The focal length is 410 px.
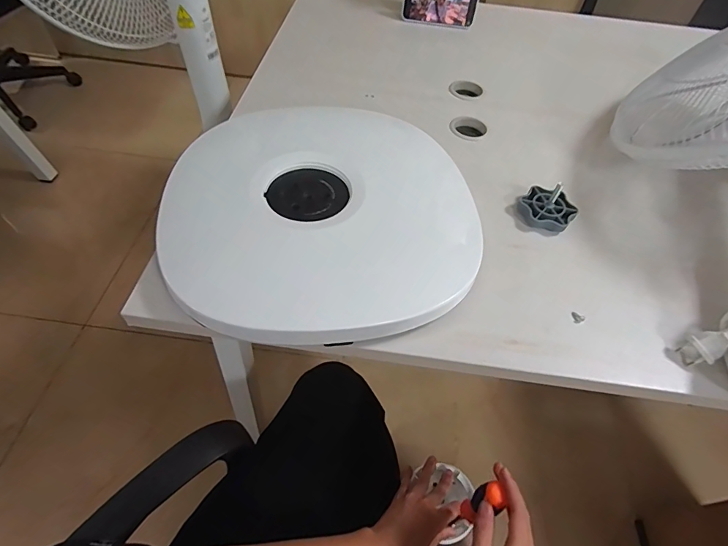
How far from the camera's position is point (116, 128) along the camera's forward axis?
1760 mm

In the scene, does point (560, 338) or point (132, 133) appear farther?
point (132, 133)

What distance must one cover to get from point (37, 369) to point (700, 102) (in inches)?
61.71

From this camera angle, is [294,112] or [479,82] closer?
[294,112]

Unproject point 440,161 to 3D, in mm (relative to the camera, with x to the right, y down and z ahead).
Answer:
(109, -158, 581)

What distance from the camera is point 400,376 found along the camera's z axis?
46.56 inches

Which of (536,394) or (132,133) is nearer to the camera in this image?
(536,394)

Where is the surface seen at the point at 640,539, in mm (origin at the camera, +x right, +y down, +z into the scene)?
(646, 623, 961)

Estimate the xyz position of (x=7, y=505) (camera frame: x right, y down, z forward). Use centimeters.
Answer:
(-80.7, 52.6, 92.3)

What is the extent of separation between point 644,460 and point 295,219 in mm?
1059

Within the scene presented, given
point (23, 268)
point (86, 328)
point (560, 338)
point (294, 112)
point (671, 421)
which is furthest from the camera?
point (23, 268)

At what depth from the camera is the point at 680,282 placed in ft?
1.704

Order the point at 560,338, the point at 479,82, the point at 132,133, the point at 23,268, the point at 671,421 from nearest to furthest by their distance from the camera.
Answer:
the point at 560,338 → the point at 479,82 → the point at 671,421 → the point at 23,268 → the point at 132,133

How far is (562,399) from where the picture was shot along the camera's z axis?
1.121m

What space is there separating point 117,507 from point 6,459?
0.773 meters

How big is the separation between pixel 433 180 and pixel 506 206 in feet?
0.404

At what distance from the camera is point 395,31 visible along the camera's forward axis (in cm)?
87.8

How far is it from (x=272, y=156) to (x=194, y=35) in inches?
14.78

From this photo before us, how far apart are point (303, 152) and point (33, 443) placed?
103.7 centimetres

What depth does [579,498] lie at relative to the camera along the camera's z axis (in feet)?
3.300

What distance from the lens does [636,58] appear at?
0.815 meters

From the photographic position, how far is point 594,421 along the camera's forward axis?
3.533 feet

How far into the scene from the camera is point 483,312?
47.4 cm
